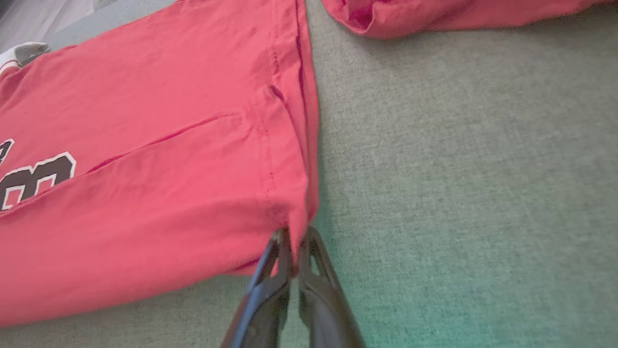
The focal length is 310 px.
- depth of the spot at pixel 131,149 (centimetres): 17
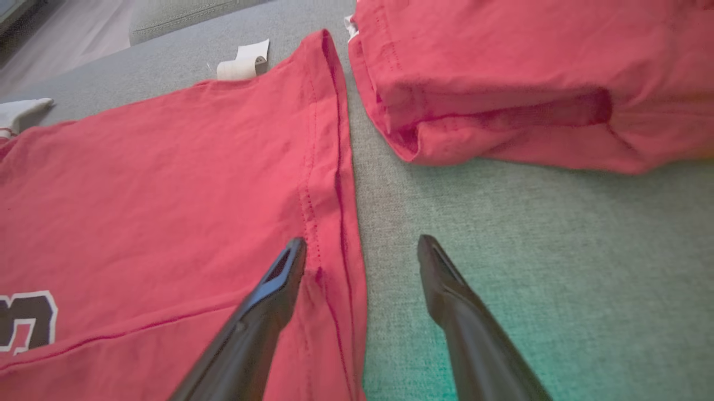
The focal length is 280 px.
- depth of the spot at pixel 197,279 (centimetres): 12
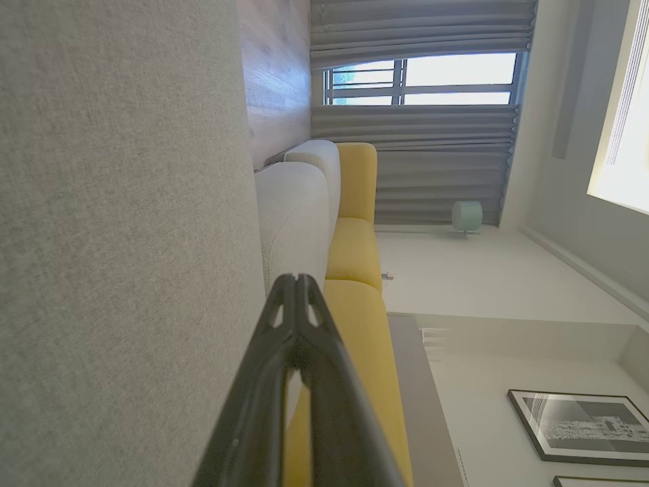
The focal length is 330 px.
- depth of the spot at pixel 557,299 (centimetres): 224
